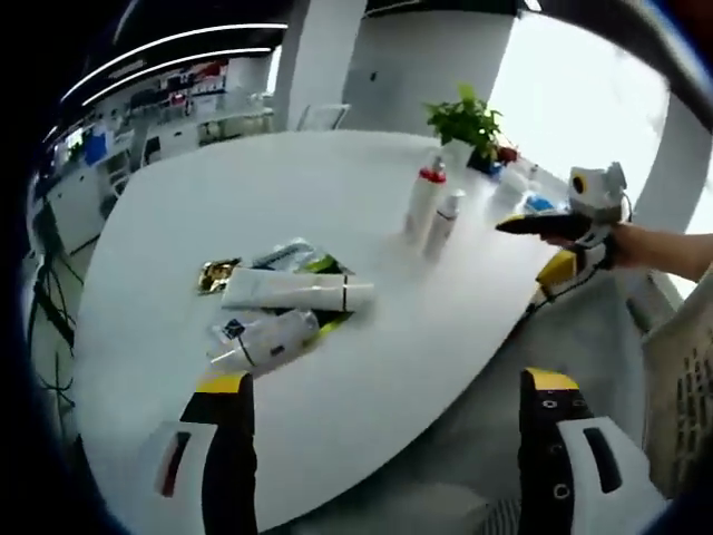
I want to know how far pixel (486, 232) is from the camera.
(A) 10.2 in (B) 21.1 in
B
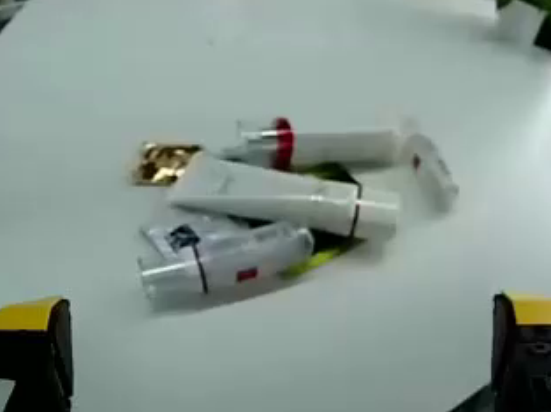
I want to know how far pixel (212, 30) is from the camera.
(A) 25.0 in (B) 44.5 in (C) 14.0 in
A
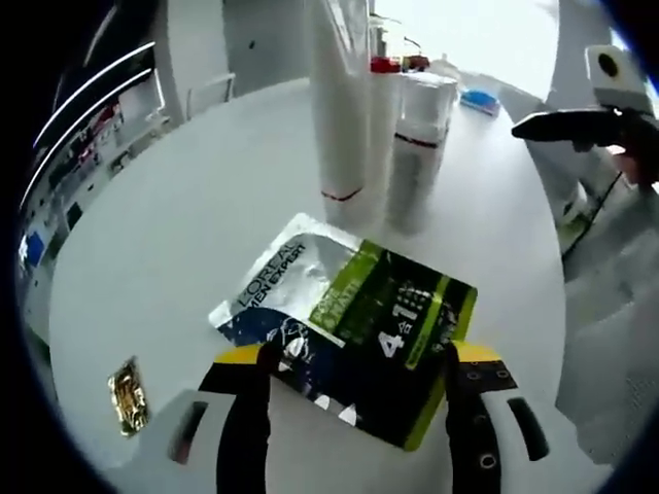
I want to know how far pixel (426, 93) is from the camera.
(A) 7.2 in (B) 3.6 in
B
